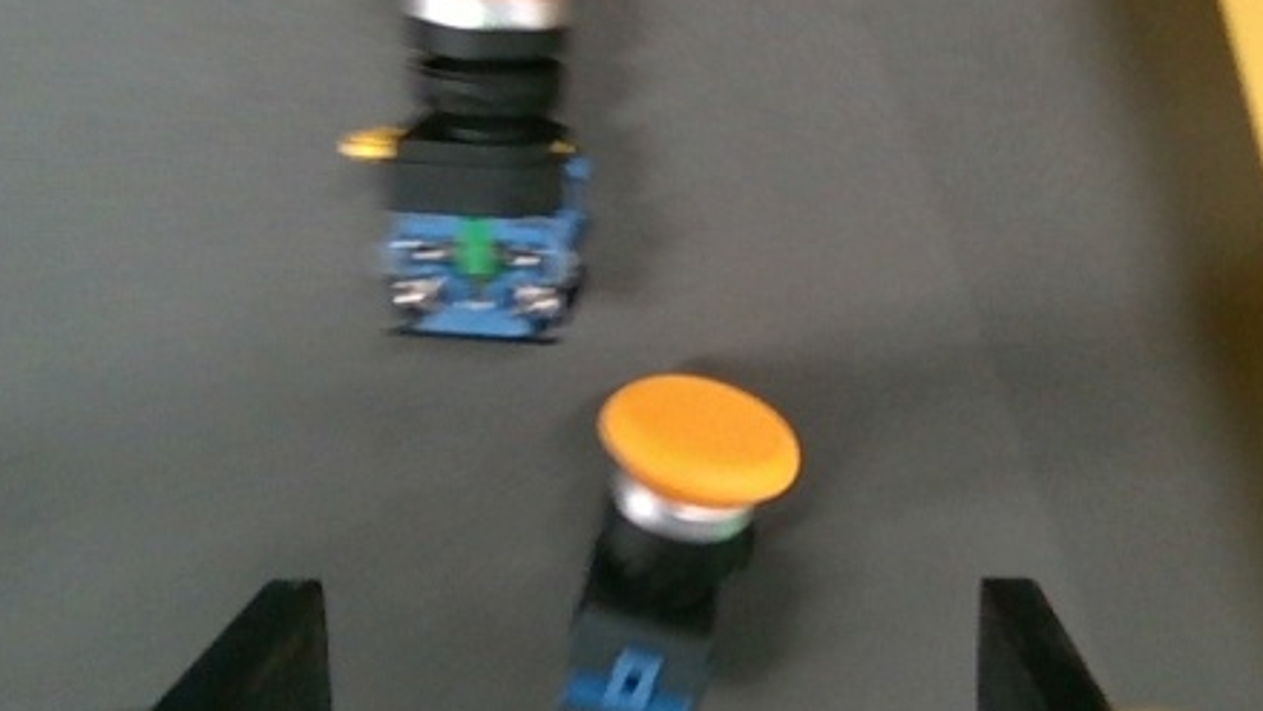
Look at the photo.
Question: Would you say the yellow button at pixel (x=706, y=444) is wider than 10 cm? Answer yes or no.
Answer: No.

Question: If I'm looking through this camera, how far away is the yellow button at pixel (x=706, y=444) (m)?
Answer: Approximately 0.216 m.

